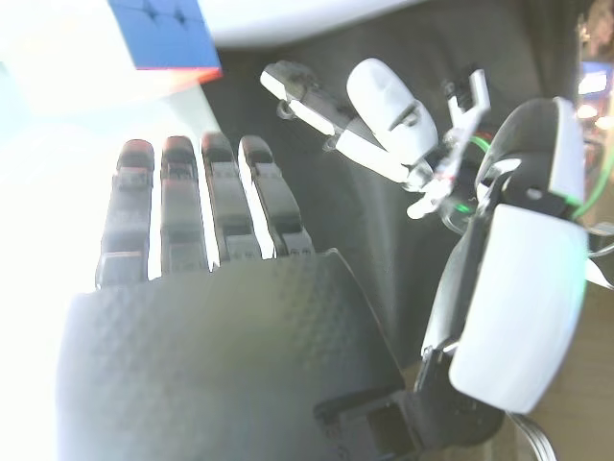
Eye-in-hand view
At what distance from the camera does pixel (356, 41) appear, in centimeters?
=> 63.6
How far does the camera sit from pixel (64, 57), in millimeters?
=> 180
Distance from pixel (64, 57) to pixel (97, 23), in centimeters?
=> 3.7
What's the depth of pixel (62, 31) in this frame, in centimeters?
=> 17.1
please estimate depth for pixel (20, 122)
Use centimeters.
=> 31.2
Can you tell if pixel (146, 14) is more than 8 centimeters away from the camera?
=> Yes.
